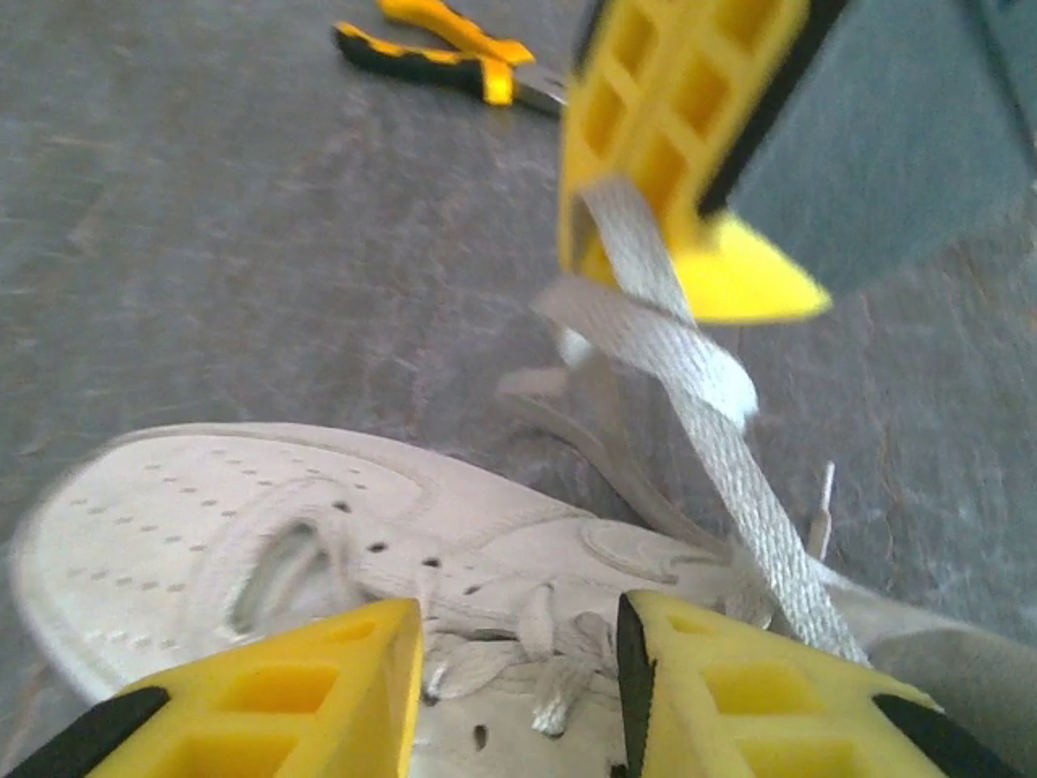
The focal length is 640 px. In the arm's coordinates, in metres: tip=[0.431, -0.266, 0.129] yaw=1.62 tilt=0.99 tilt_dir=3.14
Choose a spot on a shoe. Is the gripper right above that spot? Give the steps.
Shoe: pixel (196, 542)
Going straight down, the gripper lands at: (512, 648)
Offset right in the image ≈ -0.069 m
Offset up in the image ≈ 0.025 m
Image right, in the arm's axes = (cos(yaw), sin(yaw)) = (cos(1.62), sin(1.62)) = (-0.049, 0.999)
Image up, in the arm's axes = (-sin(yaw), cos(yaw)) = (-0.999, -0.049)
Move = offset right × image right + offset up × image up = -0.069 × (-0.049, 0.999) + 0.025 × (-0.999, -0.049) = (-0.022, -0.070) m
Target = tip + move = (0.431, -0.266) + (-0.022, -0.070) = (0.409, -0.336) m
Distance to move = √((-0.022)² + (-0.070)²) = 0.073 m
Lined up (within 0.02 m)? 0.073 ≥ 0.02, so no
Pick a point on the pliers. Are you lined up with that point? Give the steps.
Pliers: pixel (498, 72)
Going straight down, the gripper lands at: (512, 648)
Offset right in the image ≈ -0.001 m
Offset up in the image ≈ 0.269 m
Image right, in the arm's axes = (cos(yaw), sin(yaw)) = (cos(1.62), sin(1.62)) = (-0.049, 0.999)
Image up, in the arm's axes = (-sin(yaw), cos(yaw)) = (-0.999, -0.049)
Move = offset right × image right + offset up × image up = -0.001 × (-0.049, 0.999) + 0.269 × (-0.999, -0.049) = (-0.269, -0.014) m
Target = tip + move = (0.431, -0.266) + (-0.269, -0.014) = (0.162, -0.280) m
Distance to move = √((-0.269)² + (-0.014)²) = 0.269 m
Lined up (within 0.02 m)? 0.269 ≥ 0.02, so no
